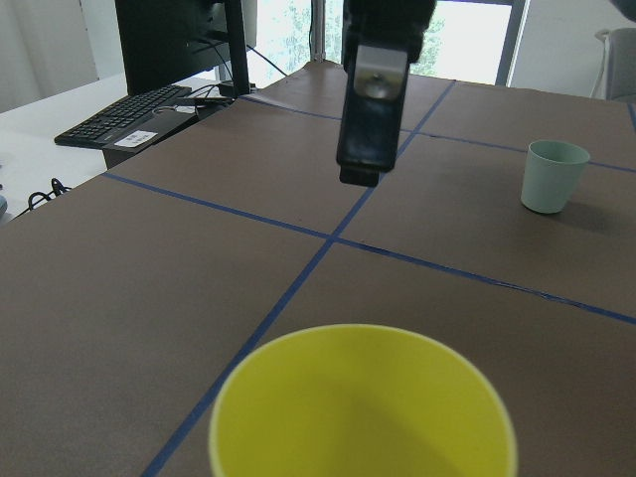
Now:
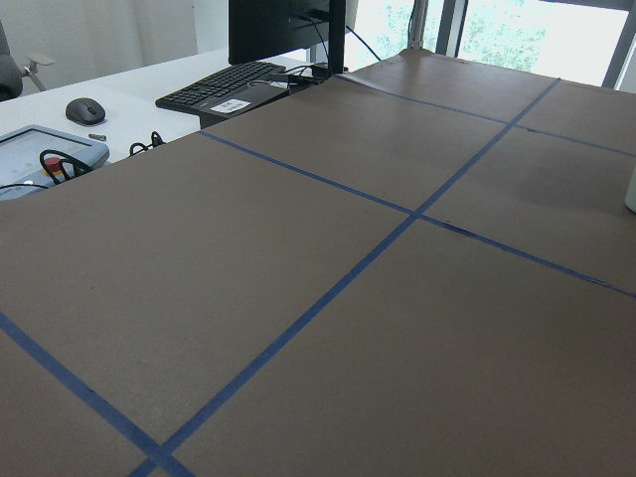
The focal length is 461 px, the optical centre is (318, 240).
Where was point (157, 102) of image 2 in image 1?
[56, 140]
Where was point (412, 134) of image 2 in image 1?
[323, 153]
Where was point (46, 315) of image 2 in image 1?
out of view
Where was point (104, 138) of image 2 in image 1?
[1, 187]
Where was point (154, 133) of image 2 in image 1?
[54, 180]
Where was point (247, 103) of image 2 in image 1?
[154, 134]
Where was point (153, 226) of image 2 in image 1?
[61, 288]
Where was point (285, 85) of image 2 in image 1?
[192, 110]
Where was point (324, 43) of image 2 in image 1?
[226, 63]
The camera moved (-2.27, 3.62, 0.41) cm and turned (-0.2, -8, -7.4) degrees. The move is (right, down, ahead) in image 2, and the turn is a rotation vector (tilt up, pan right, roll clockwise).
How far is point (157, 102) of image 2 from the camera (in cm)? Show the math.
Same point in image 1: (56, 140)
Lens distortion: small
With the camera's turn undone = (56, 140) rotated by (0.2, 8, 7.4) degrees = (149, 118)
Disparity in y = 118 - 102 = 16 px
Pixels from centre = 118 - 240 = -122 px
Depth = (focal length × move down - pixels from centre × move ahead) / disparity = (461 × 3.62 - (-122) × 0.41) / 16 = (1668.82 - (-50.02)) / 16 = 1718.84 / 16 = 107.4 cm
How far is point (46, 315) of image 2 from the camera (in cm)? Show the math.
Same point in image 1: out of view, so can't triangulate
Depth ≈ 41.5 cm
